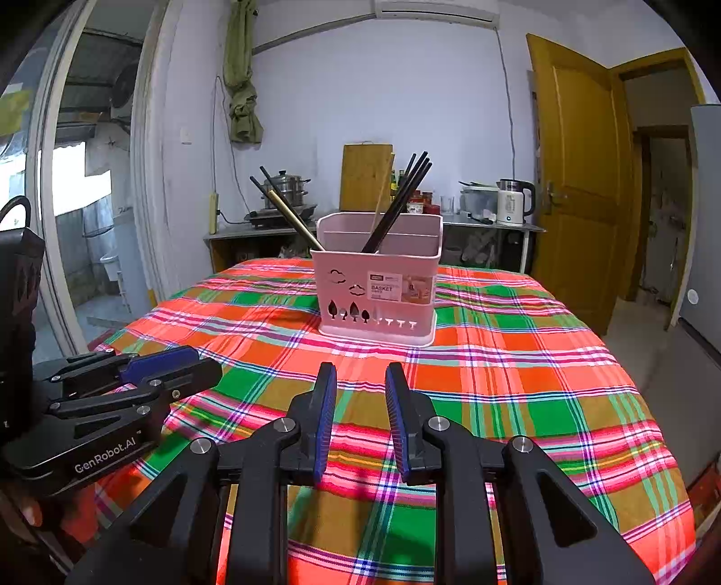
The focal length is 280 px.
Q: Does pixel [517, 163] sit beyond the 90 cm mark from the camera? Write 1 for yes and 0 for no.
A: 1
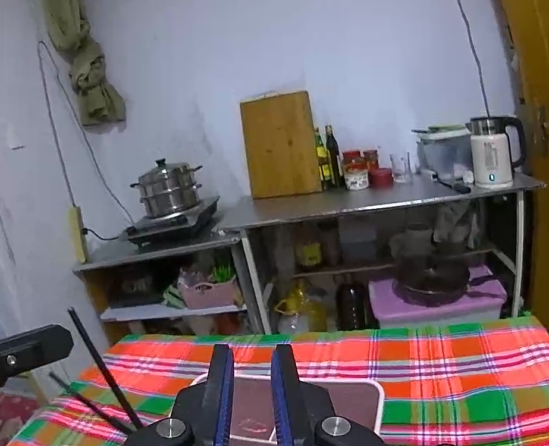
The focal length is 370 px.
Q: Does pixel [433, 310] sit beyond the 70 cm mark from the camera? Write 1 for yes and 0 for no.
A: 1
